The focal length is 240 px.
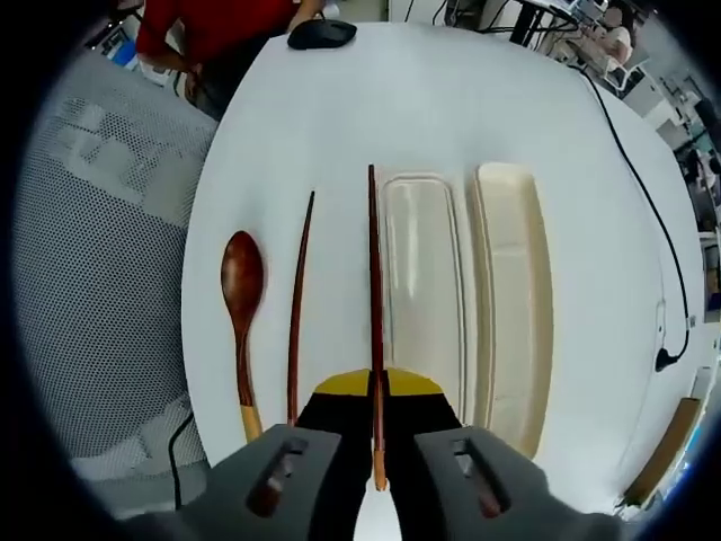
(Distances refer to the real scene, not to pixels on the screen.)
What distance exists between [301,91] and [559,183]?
0.281 m

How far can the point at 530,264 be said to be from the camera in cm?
14.8

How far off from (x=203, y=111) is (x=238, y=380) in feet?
0.949

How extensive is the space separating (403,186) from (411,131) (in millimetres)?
58

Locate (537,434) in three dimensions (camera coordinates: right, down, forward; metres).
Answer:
(0.128, 0.131, 0.114)

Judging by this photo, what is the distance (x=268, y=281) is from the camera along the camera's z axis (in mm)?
165

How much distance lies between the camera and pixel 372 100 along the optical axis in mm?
190

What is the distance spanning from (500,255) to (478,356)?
74mm

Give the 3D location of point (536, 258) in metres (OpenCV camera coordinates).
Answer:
(0.119, -0.004, 0.144)

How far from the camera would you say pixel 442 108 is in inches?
7.33

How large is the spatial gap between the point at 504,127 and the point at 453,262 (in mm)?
154

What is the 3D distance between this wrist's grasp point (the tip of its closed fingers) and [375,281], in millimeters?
54

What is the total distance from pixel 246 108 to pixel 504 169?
27.0cm

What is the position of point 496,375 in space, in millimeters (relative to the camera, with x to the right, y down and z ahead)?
(86, 77, 136)

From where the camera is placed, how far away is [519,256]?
0.153m

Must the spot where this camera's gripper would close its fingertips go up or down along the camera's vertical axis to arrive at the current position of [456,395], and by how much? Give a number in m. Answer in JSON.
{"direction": "down", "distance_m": 0.037}

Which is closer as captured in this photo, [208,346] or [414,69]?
[208,346]

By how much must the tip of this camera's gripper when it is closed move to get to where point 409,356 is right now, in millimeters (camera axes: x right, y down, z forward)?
(14, 7, 23)

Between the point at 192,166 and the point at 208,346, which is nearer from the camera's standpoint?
the point at 208,346

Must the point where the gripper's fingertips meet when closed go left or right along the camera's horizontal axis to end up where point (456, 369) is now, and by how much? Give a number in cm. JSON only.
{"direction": "right", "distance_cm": 4.8}

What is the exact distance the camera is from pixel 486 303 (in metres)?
0.148

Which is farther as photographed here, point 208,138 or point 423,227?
point 208,138

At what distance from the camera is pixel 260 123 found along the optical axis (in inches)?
7.61

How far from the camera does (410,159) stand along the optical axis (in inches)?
6.95

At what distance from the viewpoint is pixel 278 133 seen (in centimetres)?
18.9
